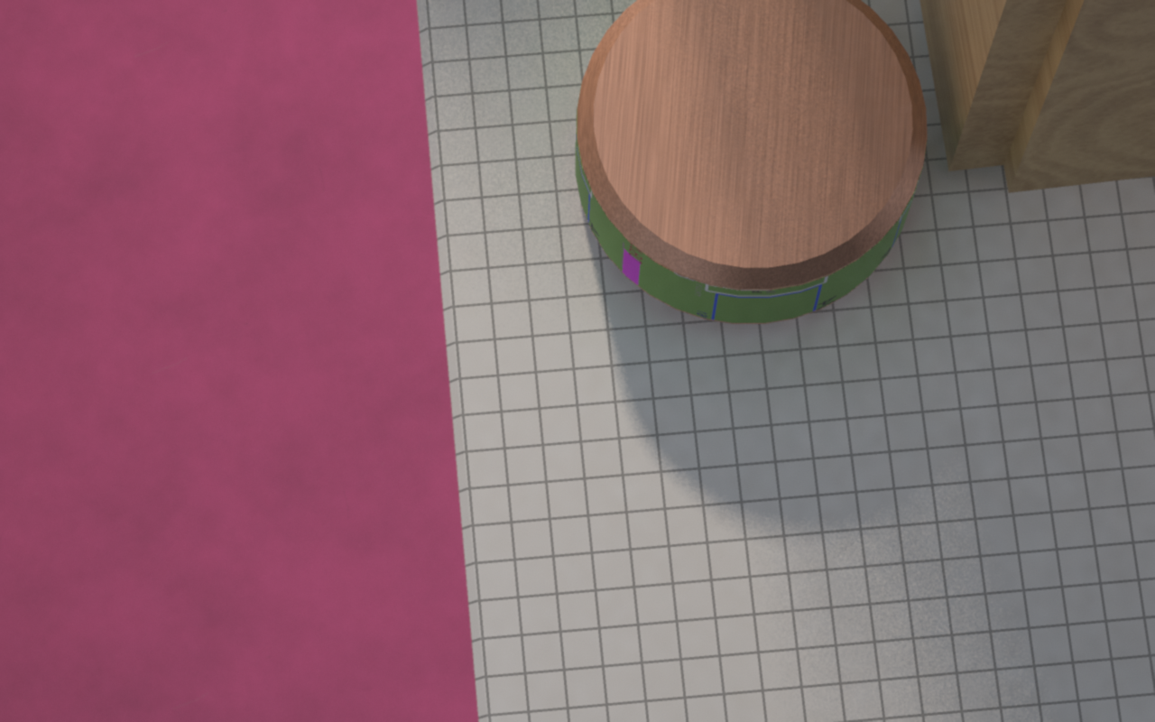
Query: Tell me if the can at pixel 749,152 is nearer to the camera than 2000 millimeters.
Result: Yes
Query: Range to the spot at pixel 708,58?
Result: 798 millimeters
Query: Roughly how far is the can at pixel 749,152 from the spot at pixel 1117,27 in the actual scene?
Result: 102 millimeters
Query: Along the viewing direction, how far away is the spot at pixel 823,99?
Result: 796 millimeters
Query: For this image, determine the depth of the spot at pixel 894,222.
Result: 790 millimeters
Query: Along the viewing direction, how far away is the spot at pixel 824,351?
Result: 813 millimeters
